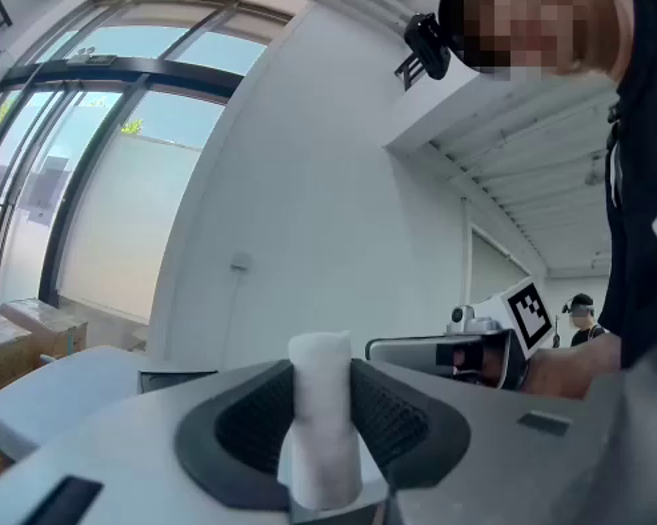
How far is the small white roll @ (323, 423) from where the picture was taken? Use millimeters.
About 87 millimeters.

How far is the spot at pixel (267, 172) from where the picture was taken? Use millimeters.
About 1029 millimeters.

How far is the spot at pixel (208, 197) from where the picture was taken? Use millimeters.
About 896 millimeters.

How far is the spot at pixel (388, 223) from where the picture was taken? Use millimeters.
About 1344 millimeters.

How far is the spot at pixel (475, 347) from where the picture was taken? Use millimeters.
About 147 millimeters.

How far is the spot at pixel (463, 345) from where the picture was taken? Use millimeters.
About 150 millimeters.

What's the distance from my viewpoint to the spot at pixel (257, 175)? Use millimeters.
Roughly 1007 millimeters.

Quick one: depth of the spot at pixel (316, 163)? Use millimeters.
About 1157 millimeters from the camera.

